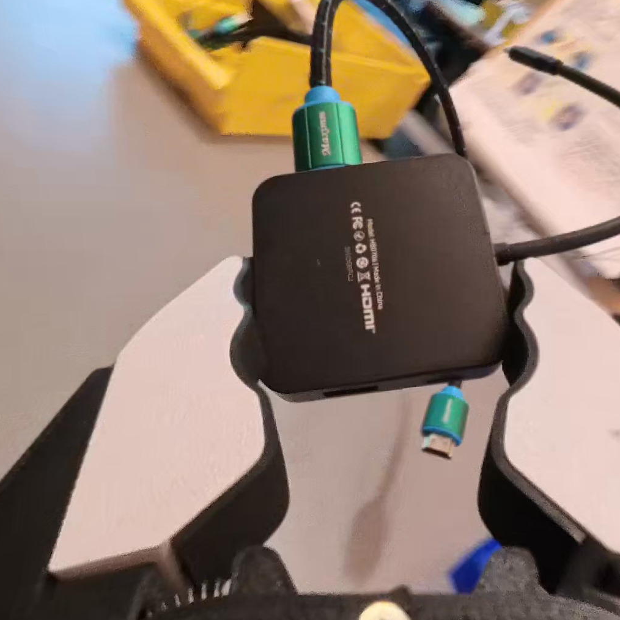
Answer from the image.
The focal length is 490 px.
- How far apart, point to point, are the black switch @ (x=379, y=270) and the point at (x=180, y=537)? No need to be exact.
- about 3 in
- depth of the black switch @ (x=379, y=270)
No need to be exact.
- about 5 in
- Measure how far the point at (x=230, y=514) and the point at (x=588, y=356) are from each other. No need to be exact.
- about 3 in
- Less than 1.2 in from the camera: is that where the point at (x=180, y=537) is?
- no
